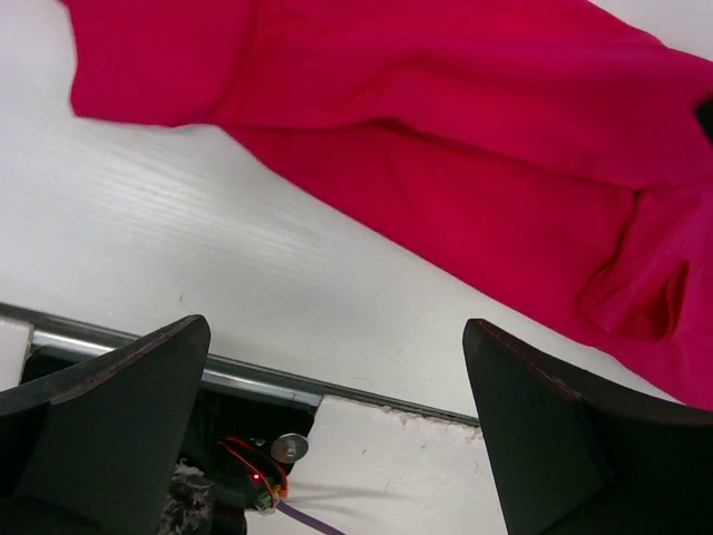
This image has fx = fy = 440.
For the surface at [71, 129] versus the surface at [495, 200], the deeper object is the surface at [495, 200].
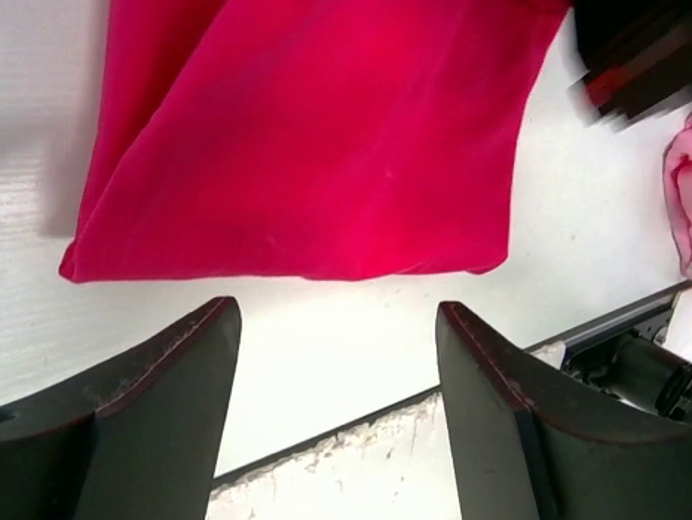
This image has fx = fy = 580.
For the surface at [72, 410] versus the surface at [484, 311], the deeper object is the surface at [484, 311].
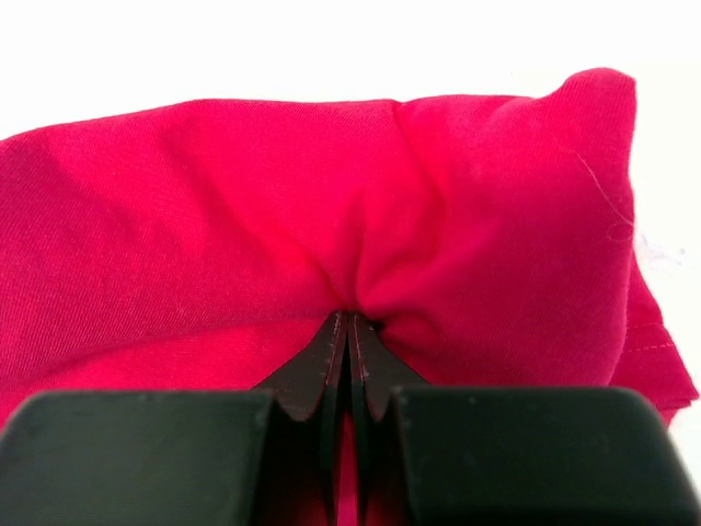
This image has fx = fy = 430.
For the surface at [527, 235] versus the surface at [205, 343], the deeper object is the surface at [205, 343].
